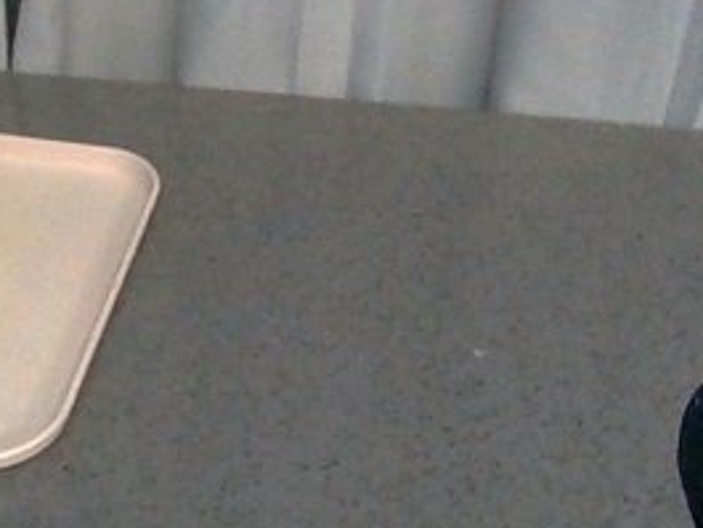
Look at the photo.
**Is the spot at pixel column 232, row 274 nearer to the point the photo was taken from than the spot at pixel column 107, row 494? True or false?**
False

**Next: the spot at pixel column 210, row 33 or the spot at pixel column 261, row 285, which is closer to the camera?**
spot at pixel column 261, row 285

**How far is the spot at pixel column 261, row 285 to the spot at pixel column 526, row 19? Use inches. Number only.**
9.1

